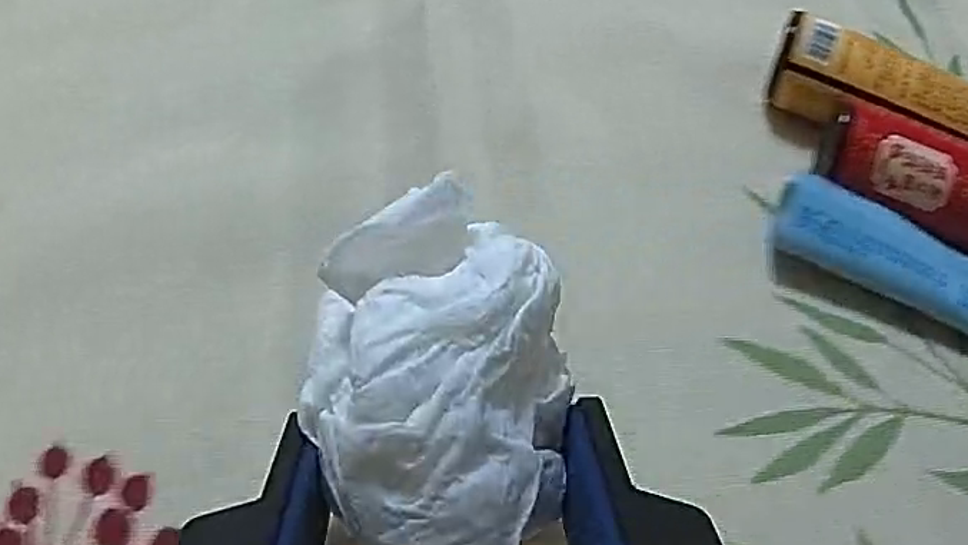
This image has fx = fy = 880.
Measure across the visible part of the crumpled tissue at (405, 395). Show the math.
Actual span ~ 3.3 cm
Opposite edges: (301, 385), (565, 411)
Apparent span = sqrt((565 - 301)**2 + (411 - 385)**2) = 265 px
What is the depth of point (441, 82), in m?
0.198
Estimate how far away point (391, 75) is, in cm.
19.9
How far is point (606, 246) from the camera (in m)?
0.169
